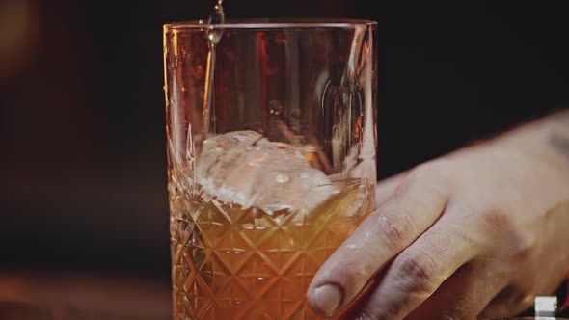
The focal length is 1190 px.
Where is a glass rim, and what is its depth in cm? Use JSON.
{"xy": [273, 24], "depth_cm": 45.9}
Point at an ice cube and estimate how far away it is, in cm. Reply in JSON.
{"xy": [260, 173], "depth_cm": 46.6}
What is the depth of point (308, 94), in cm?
46.1
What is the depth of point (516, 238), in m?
0.54
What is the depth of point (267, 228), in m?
0.47
